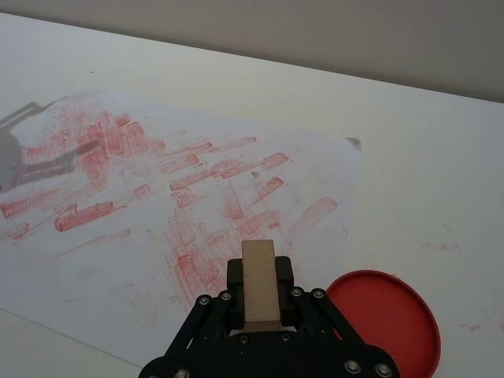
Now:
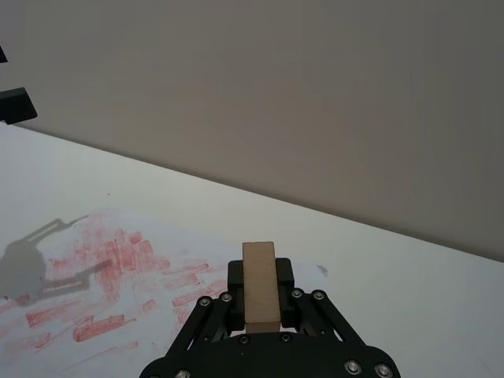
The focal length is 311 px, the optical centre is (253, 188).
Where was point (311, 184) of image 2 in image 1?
[338, 48]
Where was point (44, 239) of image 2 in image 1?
[18, 124]
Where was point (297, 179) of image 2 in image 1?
[319, 42]
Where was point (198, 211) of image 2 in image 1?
[198, 87]
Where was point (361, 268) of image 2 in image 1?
[403, 141]
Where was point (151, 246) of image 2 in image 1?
[142, 127]
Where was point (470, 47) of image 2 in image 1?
out of view
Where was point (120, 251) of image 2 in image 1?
[105, 135]
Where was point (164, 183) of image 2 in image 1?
[156, 59]
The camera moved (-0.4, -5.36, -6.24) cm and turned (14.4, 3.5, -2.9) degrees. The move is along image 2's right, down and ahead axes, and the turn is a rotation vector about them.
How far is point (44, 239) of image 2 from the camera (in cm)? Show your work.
Same point in image 1: (18, 124)
Lens distortion: small
Corrected for the turn = (18, 124) rotated by (-14.4, -3.5, 2.9) degrees = (-5, 189)
Disparity in y = 189 - 239 = -50 px
Pixels from centre = 189 - 188 = 1 px
Depth = (focal length * move down - pixels from centre * move ahead) / disparity = (311 * (-5.36) - 1 * (-6.24)) / (-50) = (-1666.96 - (-6.24)) / (-50) = -1660.72 / (-50) = 33.2 cm
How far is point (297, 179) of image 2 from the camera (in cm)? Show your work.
Same point in image 1: (319, 42)
Lens distortion: small
Corrected for the turn = (319, 42) rotated by (-14.4, -3.5, 2.9) degrees = (300, 133)
Disparity in y = 133 - 179 = -46 px
Pixels from centre = 133 - 188 = -55 px
Depth = (focal length * move down - pixels from centre * move ahead) / disparity = (311 * (-5.36) - (-55) * (-6.24)) / (-46) = (-1666.96 - 343.2) / (-46) = -2010.16 / (-46) = 43.7 cm
